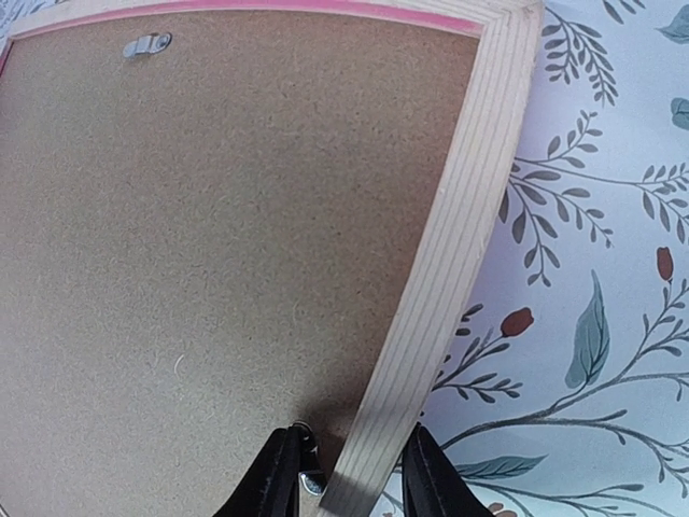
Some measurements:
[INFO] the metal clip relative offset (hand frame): Left: 8.4 cm, up: 11.7 cm, forward: 8.9 cm
